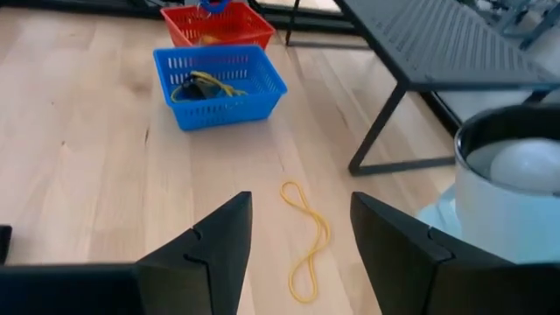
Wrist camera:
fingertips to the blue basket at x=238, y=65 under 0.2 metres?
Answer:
Nope.
